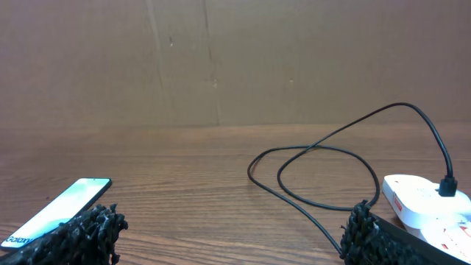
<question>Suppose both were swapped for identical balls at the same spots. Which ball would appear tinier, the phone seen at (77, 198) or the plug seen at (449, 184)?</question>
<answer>the phone</answer>
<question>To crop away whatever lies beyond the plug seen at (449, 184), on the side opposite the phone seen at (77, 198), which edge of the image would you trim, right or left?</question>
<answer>right</answer>
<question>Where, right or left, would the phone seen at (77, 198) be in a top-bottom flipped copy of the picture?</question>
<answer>left</answer>
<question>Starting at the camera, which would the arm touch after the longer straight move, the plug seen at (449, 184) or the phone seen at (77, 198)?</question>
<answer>the phone</answer>
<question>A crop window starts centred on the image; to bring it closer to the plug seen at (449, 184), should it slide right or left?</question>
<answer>right</answer>
